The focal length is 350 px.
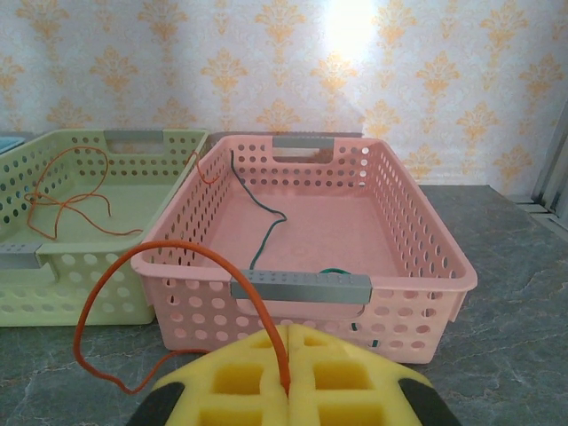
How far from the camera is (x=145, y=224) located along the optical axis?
0.402 metres

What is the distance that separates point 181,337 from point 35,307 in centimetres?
11.5

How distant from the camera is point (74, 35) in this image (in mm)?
425

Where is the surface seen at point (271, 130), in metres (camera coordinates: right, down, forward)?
(-0.023, -0.112, 0.490)

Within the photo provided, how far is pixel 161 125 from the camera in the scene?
0.481 metres

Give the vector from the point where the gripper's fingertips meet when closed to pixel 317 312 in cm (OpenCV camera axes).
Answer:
(1.8, 2.9, 12.2)

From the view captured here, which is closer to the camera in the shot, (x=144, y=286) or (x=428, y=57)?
(x=144, y=286)

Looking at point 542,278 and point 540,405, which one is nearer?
point 540,405

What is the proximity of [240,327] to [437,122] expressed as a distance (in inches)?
16.30

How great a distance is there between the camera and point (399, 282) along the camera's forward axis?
196 millimetres

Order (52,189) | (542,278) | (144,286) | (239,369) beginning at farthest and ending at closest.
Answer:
(52,189) > (542,278) > (144,286) > (239,369)

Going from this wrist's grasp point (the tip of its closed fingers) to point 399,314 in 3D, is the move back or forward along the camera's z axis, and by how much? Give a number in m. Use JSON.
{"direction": "forward", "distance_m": 0.124}

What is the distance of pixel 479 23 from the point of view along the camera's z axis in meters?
0.436

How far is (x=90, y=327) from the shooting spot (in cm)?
27.1

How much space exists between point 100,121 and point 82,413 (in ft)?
1.260

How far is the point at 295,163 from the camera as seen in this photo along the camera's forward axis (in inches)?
18.21

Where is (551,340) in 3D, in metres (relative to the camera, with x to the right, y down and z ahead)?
(0.206, 0.101, 0.268)

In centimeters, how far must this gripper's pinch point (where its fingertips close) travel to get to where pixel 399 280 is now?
12.2

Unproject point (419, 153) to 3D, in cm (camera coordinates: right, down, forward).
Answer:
(19.6, -8.4, 51.5)

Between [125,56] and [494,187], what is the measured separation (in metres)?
0.568

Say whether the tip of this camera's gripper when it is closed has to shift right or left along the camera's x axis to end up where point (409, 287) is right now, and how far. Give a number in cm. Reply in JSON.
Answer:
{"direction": "right", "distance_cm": 6.8}

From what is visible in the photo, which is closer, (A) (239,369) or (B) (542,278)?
(A) (239,369)

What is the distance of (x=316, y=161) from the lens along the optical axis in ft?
1.528

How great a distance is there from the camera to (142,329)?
0.882ft

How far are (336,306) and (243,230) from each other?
0.203 meters

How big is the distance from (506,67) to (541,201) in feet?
0.706

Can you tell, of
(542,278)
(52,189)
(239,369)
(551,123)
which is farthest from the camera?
(551,123)
